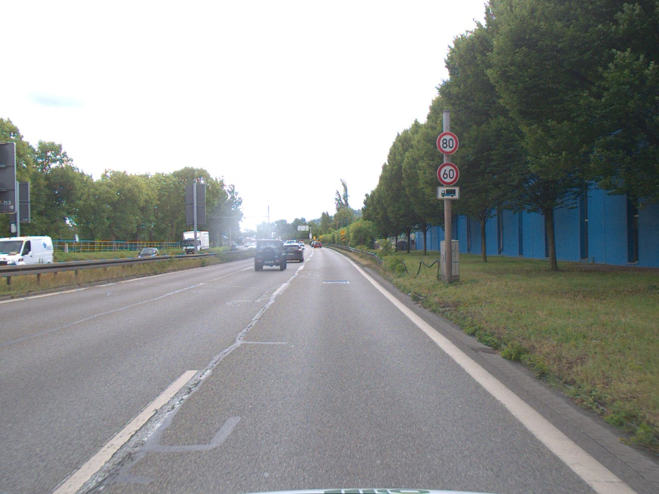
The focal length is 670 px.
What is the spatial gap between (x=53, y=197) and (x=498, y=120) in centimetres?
5810

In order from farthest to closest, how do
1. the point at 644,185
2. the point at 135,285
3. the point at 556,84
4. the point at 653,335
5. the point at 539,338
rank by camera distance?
the point at 135,285 > the point at 644,185 > the point at 556,84 > the point at 539,338 > the point at 653,335

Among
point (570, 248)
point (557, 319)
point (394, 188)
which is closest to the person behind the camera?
point (557, 319)

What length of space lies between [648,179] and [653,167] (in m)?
2.03

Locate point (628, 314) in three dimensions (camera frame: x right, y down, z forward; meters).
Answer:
(5.50, 1.18, 12.12)

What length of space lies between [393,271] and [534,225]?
75.1 ft

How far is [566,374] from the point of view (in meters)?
7.81

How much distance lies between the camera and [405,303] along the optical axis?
17.4 metres

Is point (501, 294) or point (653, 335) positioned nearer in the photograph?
point (653, 335)

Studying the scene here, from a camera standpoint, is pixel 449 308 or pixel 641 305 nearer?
pixel 641 305

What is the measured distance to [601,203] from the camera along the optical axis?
36.9m

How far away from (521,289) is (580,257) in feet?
75.1

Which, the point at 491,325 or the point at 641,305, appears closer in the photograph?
the point at 491,325

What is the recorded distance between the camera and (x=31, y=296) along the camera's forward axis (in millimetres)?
19230

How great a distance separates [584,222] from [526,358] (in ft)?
109

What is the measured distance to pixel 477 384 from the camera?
296 inches

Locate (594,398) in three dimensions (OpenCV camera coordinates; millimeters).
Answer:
(2722, 1482, 6787)

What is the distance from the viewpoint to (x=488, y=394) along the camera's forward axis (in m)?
6.97

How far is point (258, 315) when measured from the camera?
566 inches

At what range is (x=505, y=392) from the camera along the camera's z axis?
705 cm

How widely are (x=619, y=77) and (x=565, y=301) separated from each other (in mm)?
4852

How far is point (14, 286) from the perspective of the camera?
1934 centimetres

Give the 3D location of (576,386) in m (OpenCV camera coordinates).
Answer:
(2.72, 1.46, 7.27)
